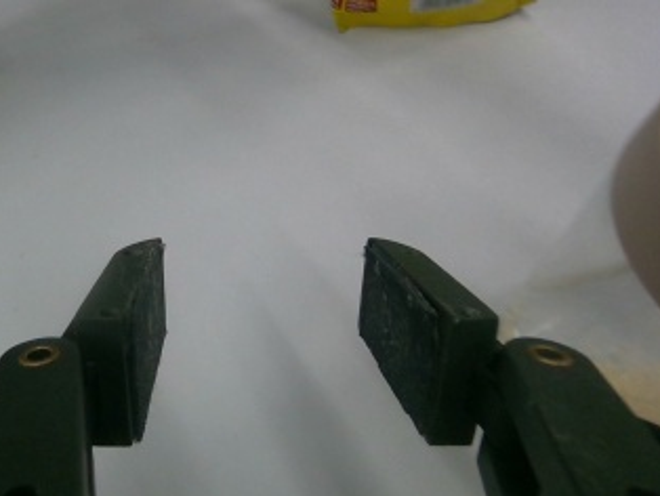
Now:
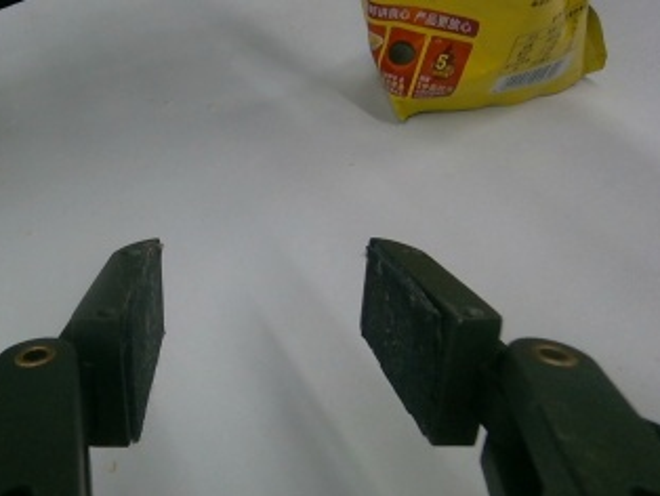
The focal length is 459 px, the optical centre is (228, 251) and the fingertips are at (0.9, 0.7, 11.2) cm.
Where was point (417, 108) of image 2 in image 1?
[353, 21]
